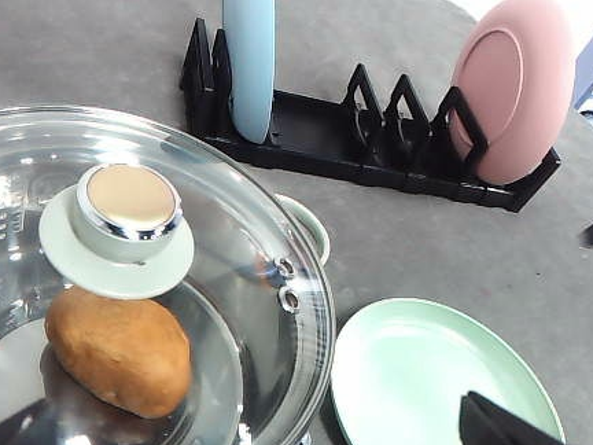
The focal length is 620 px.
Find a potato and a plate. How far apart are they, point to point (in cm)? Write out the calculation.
Potato: pixel (122, 348), depth ≈ 33.6 cm
Plate: pixel (409, 355), depth ≈ 54.3 cm
Offset in the image plane ≈ 20.5 cm
Depth offset = 54.3 − 33.6 = 20.7 cm
Distance = √(offset in the image plane² + depth offset²) = √(20.5² + 20.7²) = 29.1 cm
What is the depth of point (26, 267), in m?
0.394
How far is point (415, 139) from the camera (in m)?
0.714
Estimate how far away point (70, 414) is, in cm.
38.0
